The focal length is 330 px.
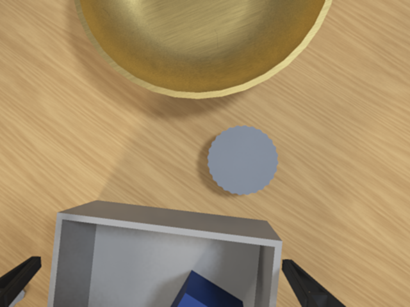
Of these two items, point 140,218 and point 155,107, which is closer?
point 140,218

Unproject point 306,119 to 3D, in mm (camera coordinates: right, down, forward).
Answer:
(57, -19, 191)

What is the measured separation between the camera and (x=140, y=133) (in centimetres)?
19.5

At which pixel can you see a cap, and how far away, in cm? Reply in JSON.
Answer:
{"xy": [243, 160], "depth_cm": 17.9}

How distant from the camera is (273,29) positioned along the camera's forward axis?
7.21 inches

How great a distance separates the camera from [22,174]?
19.9 centimetres

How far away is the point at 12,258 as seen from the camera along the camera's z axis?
0.649 ft

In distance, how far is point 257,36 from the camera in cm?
18.7

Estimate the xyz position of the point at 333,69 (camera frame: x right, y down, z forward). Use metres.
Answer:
(0.072, -0.047, 0.191)

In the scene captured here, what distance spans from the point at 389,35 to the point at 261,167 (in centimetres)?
10.3

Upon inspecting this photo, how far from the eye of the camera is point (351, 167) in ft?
0.620

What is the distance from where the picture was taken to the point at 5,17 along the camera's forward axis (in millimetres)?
201

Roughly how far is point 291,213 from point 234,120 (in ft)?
0.204

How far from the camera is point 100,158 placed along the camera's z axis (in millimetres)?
196

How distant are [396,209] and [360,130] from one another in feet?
0.154

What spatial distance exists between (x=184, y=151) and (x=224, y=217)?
4.5cm
